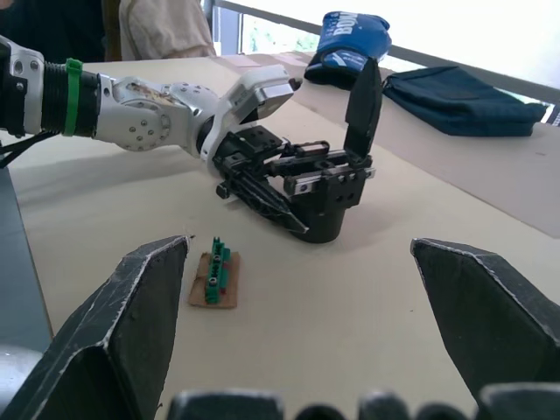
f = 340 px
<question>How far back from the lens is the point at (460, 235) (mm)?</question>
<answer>315 millimetres</answer>
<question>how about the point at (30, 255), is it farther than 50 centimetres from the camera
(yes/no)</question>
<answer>No</answer>
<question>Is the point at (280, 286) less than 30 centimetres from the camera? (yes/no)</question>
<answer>Yes</answer>
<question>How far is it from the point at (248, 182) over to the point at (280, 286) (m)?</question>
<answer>0.087 metres</answer>
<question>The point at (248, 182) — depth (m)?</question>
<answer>0.277 metres</answer>
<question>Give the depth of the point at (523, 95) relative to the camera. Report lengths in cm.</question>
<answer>77.6 centimetres</answer>
